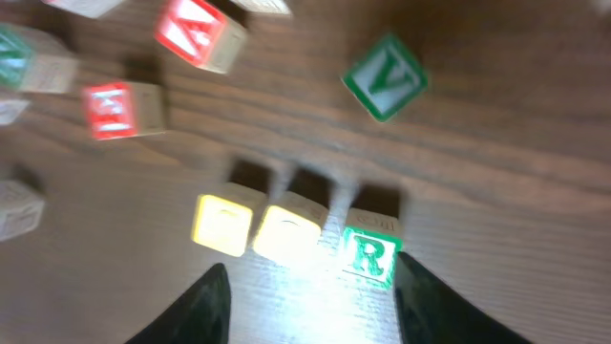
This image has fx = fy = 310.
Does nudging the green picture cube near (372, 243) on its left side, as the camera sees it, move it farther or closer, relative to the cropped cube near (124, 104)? Farther.
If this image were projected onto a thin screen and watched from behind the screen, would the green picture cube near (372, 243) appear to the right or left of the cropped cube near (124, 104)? Left.
